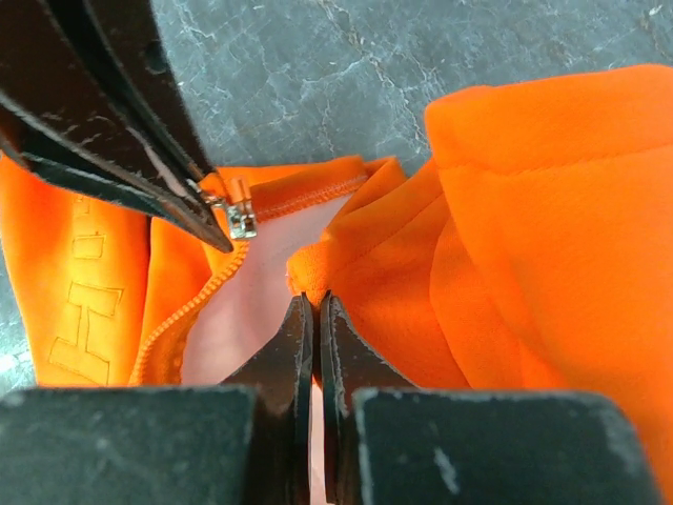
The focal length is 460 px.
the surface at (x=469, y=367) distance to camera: 0.169 metres
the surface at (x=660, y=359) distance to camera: 0.122 metres
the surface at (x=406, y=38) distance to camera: 0.268 metres
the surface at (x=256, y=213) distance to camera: 0.232 metres
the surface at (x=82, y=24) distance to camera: 0.107 metres
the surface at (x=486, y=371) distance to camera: 0.167 metres
